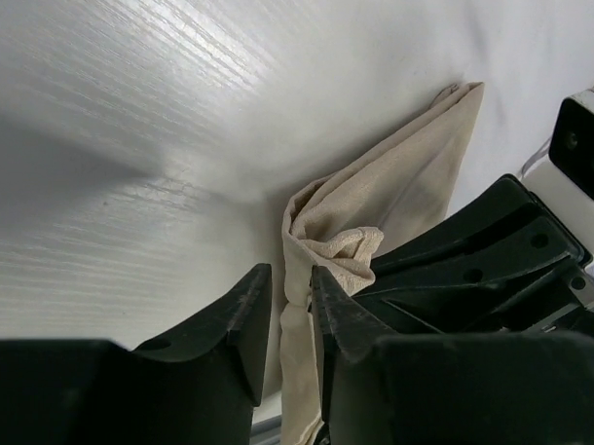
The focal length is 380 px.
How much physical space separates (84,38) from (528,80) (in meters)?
0.36

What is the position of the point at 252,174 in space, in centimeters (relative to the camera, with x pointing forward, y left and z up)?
(18.0, 2.1, 2.2)

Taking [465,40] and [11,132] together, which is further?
[465,40]

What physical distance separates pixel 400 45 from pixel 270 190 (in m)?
0.10

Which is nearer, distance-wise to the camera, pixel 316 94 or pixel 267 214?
pixel 316 94

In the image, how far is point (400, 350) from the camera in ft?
0.13

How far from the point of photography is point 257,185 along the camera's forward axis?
18.6cm

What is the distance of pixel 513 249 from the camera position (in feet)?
0.59

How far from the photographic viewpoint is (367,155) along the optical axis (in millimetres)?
222

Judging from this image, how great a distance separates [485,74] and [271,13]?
207mm

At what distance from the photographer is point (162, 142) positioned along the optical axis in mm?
142

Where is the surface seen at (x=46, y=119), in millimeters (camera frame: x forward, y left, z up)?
(114, 74, 30)

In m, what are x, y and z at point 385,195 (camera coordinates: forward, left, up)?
(0.246, -0.057, 0.018)

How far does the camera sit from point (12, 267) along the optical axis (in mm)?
130

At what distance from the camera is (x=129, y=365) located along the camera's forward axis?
1.72 inches

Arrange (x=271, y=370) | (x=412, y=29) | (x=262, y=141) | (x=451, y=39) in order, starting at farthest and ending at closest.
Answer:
(x=271, y=370)
(x=451, y=39)
(x=412, y=29)
(x=262, y=141)

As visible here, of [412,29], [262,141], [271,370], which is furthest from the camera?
[271,370]

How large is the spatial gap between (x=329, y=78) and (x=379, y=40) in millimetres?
35

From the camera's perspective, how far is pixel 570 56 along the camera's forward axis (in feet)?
1.24

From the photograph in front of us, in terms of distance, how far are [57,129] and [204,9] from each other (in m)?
0.06

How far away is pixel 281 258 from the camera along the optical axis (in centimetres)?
23.4

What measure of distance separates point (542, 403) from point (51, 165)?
0.14m
